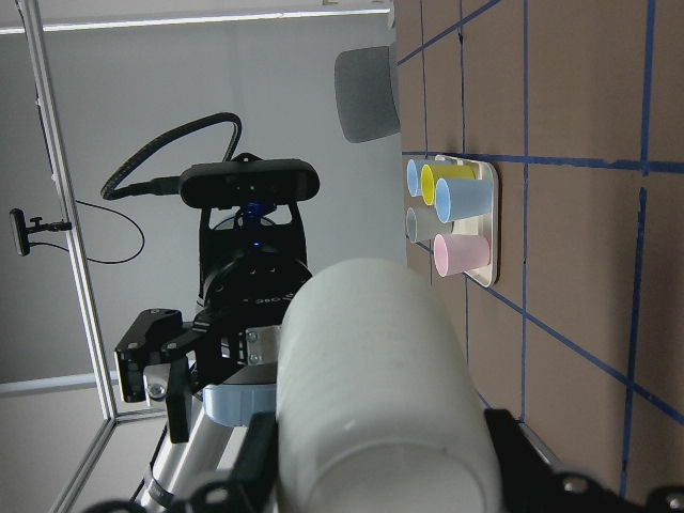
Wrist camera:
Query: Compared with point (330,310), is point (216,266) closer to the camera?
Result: no
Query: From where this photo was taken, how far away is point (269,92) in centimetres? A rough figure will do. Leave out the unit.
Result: 210
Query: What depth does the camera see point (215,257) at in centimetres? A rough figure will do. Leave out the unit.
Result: 33
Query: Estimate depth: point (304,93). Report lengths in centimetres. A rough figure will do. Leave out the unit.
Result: 210
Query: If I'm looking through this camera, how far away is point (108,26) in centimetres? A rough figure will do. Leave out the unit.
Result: 202
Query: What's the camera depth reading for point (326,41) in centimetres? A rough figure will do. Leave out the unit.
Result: 205
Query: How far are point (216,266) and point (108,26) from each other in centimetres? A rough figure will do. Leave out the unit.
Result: 213
